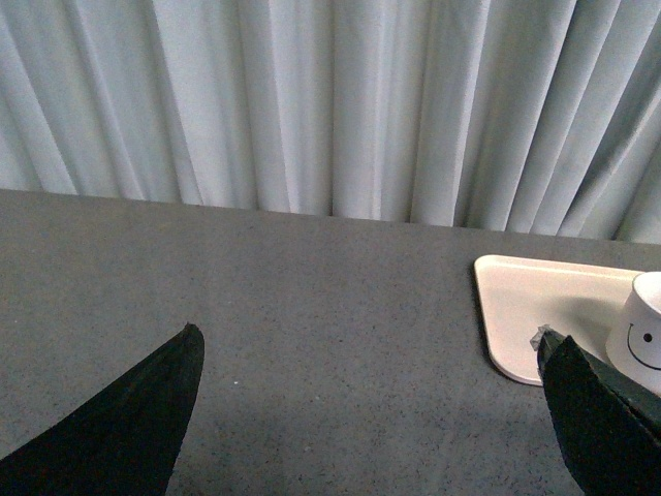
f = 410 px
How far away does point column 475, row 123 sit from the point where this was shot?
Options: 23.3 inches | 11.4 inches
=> 23.3 inches
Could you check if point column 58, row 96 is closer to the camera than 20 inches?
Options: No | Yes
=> No
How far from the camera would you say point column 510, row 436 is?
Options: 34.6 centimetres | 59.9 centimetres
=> 34.6 centimetres
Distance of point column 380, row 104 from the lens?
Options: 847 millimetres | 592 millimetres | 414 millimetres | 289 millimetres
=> 592 millimetres
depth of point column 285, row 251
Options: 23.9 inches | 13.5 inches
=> 23.9 inches
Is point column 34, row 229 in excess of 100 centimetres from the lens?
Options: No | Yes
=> No
